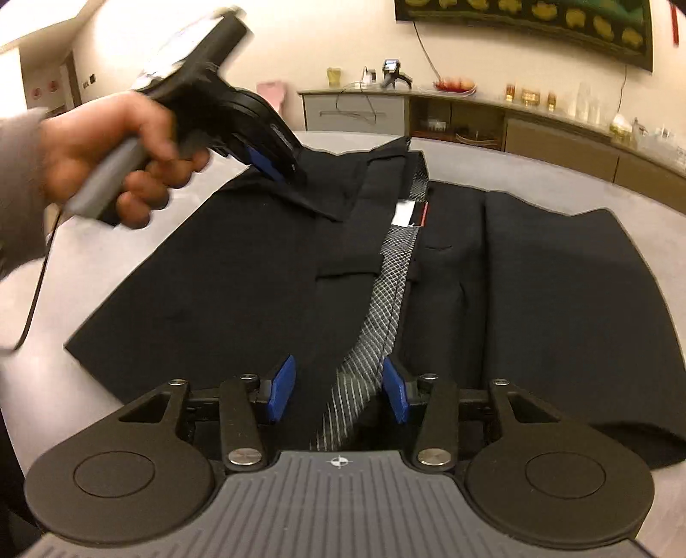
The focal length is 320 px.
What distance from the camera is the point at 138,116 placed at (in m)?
0.156

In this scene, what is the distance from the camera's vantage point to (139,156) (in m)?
0.173

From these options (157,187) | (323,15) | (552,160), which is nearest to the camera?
(157,187)

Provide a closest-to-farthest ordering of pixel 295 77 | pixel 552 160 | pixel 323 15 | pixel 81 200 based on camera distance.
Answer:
pixel 81 200 < pixel 552 160 < pixel 323 15 < pixel 295 77

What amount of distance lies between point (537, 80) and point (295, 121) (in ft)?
5.293

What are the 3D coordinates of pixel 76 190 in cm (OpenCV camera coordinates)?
(-17.5, -6.6, 14.9)

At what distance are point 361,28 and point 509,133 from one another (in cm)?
107.4

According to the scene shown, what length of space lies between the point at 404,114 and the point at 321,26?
35.31 inches

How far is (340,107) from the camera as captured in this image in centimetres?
151.8

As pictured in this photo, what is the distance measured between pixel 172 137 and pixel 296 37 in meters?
2.115

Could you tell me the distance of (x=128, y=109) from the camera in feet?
0.497

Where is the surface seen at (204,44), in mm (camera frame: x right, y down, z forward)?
(-100, -179, 166)

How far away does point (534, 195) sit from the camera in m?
0.343

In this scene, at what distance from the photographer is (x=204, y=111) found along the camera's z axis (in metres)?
0.193

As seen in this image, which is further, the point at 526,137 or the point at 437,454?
the point at 526,137

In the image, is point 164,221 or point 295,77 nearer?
point 164,221

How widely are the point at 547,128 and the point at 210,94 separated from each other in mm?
1470

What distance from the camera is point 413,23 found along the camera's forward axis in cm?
128.2

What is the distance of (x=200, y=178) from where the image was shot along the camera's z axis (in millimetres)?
416

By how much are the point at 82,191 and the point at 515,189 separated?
17.69 inches

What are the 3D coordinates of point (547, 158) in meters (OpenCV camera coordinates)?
(0.938, -0.600, 1.156)

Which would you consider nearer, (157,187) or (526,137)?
(157,187)

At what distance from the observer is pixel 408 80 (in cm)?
140.2
